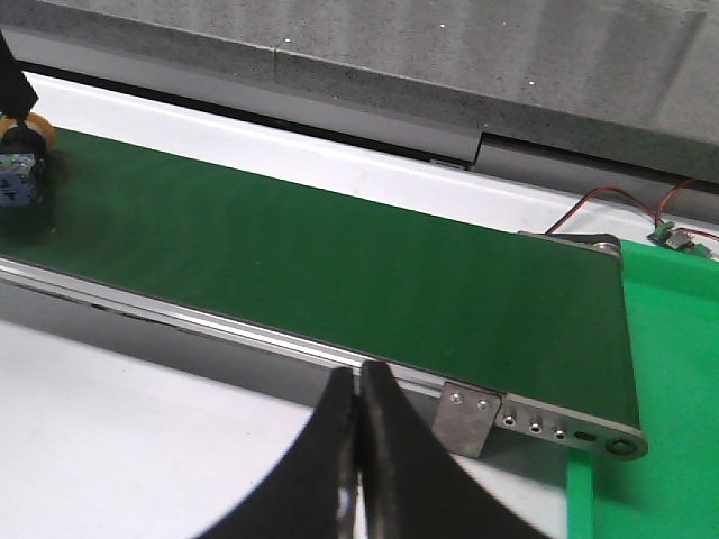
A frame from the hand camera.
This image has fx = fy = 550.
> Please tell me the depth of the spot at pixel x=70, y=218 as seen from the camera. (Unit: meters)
The depth is 0.393 m.
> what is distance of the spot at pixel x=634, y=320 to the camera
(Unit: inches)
Roughly 18.1 in.
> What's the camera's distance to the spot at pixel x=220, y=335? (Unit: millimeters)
About 349 mm from the camera.
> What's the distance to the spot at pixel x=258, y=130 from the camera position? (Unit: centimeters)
Close to 63.1 cm.
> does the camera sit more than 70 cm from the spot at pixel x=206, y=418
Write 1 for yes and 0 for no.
0
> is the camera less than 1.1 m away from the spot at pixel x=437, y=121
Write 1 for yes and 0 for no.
1
